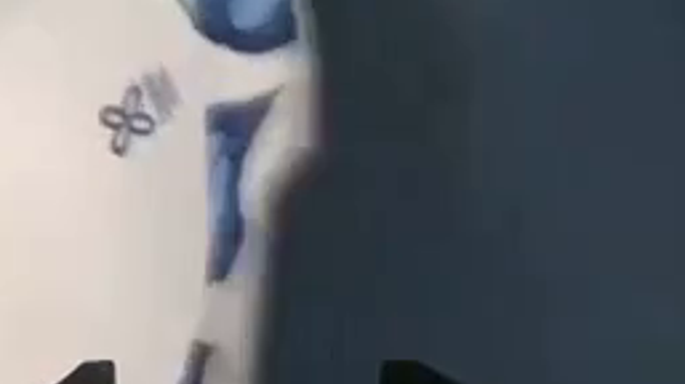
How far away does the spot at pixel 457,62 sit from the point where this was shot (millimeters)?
145 mm
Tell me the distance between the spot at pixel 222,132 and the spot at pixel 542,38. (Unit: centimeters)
6.3 cm
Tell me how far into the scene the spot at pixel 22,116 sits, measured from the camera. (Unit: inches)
6.7 in
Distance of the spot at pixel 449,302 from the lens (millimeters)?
138 mm
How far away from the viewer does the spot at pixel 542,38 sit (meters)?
0.140 m
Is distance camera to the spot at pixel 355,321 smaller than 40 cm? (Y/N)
Y
